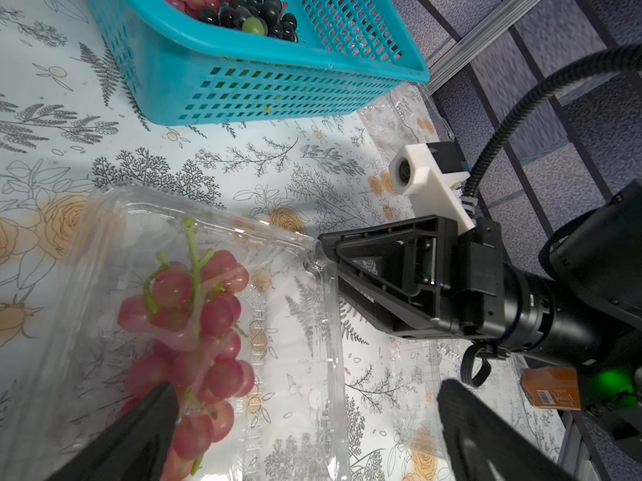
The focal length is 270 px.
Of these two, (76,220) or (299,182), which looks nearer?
(76,220)

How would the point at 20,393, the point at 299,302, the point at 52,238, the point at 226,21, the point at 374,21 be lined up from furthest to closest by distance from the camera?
the point at 374,21
the point at 226,21
the point at 299,302
the point at 52,238
the point at 20,393

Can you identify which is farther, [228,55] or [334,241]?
[334,241]

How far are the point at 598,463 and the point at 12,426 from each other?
822 millimetres

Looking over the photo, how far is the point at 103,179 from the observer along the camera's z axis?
163 millimetres

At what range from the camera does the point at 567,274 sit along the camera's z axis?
18.2 centimetres

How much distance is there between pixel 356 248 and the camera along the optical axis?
0.632ft

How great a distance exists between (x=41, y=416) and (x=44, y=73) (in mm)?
187

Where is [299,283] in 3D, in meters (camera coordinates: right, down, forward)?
(-0.020, 0.035, 0.237)

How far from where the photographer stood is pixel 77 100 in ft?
0.552

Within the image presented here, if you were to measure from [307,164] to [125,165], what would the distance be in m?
0.175

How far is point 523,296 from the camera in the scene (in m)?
0.176

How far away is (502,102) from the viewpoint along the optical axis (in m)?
0.605

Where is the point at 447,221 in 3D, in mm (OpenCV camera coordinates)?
(84, -12, 187)

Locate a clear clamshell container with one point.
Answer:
(290,316)

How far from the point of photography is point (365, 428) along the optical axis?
23.0cm

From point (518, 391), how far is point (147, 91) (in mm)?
583

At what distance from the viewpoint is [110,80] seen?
0.614 feet
